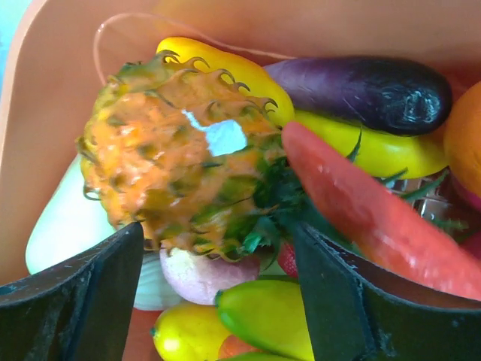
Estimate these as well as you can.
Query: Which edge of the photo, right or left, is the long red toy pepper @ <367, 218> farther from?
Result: Left
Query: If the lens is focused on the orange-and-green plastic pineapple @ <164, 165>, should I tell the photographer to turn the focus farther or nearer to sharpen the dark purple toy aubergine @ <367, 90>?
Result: Farther
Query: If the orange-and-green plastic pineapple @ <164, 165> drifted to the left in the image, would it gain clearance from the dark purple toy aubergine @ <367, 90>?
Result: Yes
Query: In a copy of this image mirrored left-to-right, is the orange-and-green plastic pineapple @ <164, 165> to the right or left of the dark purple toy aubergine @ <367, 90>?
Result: Right
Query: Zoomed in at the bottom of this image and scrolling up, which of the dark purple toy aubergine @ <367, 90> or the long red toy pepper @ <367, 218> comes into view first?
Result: The long red toy pepper
